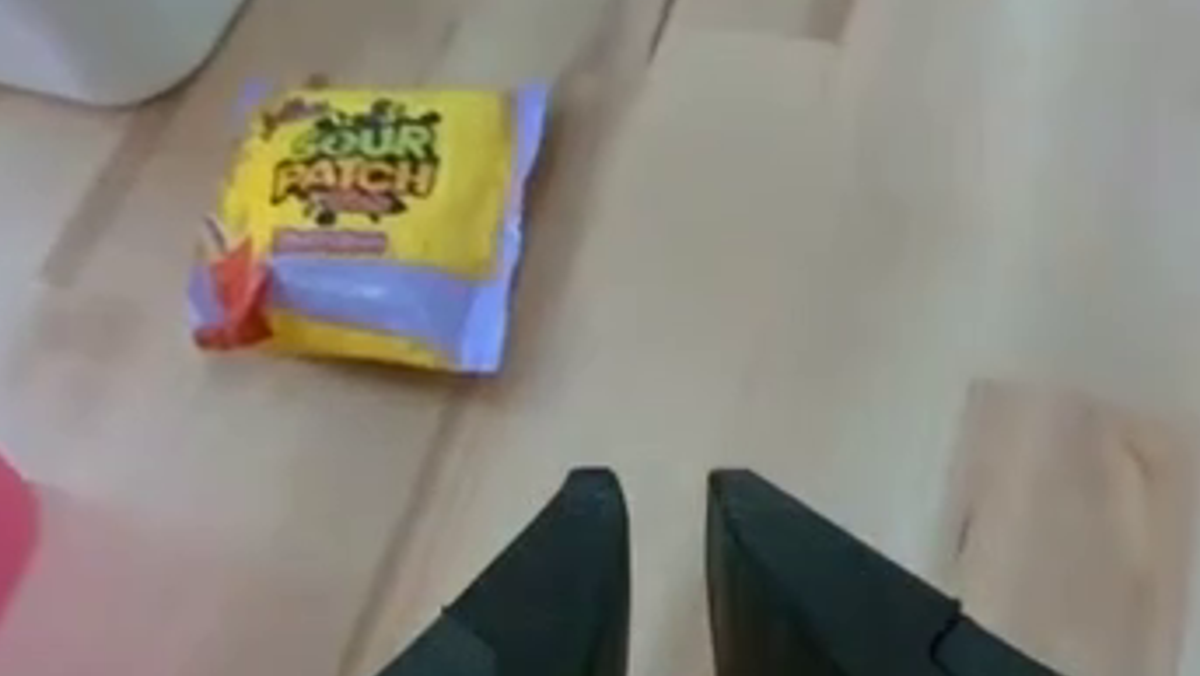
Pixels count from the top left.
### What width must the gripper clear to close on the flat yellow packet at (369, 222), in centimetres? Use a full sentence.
Width-wise, the flat yellow packet at (369, 222) comes in at 7.1cm.

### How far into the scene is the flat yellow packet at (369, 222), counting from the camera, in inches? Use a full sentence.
The depth of the flat yellow packet at (369, 222) is 9.8in.

